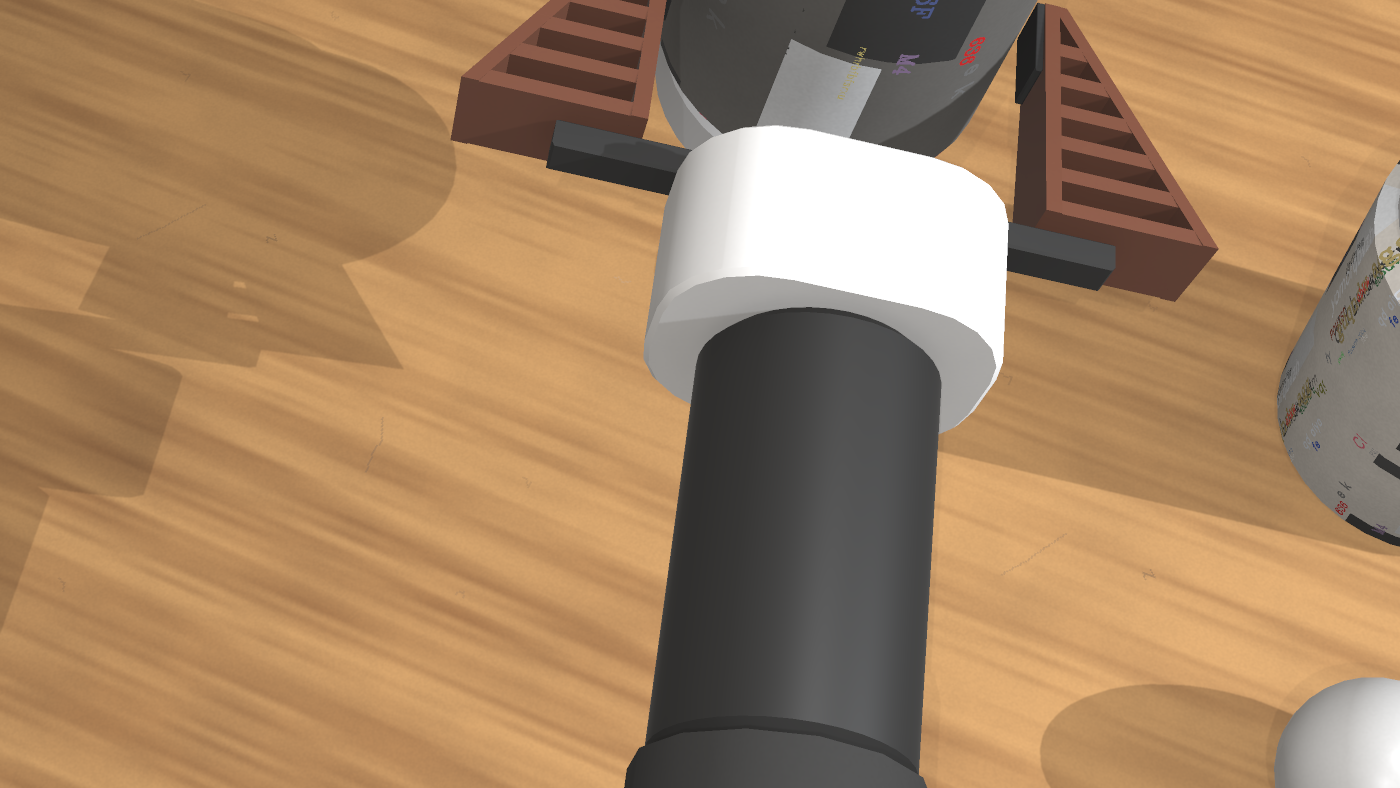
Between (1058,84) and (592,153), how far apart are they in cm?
9.7

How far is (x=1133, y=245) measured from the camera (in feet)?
1.201

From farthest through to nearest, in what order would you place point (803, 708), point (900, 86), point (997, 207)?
point (900, 86), point (997, 207), point (803, 708)

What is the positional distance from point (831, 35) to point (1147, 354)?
17.2 cm

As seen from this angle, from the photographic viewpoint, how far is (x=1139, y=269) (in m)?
0.373

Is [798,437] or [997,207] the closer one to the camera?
[798,437]

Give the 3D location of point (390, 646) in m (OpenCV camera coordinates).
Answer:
(-0.074, 0.060, 0.456)

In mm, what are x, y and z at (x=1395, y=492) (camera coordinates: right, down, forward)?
(162, 23, 445)

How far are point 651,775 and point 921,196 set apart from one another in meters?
0.112

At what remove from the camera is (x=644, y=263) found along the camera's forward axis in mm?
509

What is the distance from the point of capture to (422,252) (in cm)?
51.0

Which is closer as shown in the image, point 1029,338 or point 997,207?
point 997,207

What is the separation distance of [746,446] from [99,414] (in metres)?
0.236

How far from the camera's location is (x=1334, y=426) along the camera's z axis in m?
0.448

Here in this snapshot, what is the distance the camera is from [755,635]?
0.294 m

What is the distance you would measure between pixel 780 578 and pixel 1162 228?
0.383 feet

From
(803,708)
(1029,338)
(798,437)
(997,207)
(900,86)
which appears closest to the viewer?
(803,708)

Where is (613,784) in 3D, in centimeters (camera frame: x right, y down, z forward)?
(-2.0, 9.0, 44.0)

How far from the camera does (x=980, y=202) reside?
34.0cm

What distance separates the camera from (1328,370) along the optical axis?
444mm

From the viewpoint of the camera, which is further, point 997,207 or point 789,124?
point 789,124

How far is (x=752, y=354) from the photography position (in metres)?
0.323

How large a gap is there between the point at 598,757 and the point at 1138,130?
187mm
